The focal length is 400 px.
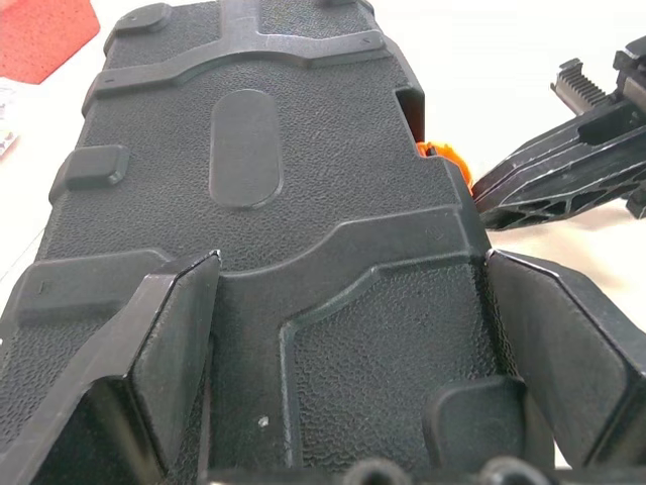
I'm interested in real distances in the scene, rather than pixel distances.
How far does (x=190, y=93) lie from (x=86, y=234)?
0.231ft

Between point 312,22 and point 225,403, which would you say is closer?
point 225,403

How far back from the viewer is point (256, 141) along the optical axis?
0.450 feet

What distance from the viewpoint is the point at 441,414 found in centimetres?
8.4

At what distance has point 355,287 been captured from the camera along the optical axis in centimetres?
10.2

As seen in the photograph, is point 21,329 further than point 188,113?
No

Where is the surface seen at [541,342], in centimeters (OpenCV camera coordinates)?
(4.3, 1.9, 7.7)

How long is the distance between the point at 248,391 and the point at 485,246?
0.233ft

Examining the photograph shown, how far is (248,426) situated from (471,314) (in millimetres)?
58

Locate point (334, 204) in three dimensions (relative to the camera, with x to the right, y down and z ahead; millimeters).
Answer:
(4, -12, 119)

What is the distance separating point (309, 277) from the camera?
4.09 inches

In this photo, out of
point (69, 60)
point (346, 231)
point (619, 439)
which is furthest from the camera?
point (69, 60)

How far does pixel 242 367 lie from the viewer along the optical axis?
3.63 inches

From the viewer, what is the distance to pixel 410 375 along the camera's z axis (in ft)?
0.30

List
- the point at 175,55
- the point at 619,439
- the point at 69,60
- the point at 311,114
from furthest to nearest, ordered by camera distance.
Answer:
the point at 69,60
the point at 175,55
the point at 311,114
the point at 619,439

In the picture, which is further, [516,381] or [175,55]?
[175,55]

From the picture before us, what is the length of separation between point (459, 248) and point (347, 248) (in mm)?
30

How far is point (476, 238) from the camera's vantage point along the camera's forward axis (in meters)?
0.11

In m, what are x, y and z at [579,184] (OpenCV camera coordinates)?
(0.090, -0.021, 0.138)

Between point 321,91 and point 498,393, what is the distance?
117 mm

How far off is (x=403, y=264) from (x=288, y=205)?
39 mm

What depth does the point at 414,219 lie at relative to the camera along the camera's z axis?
0.365 feet

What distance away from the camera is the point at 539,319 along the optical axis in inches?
3.07
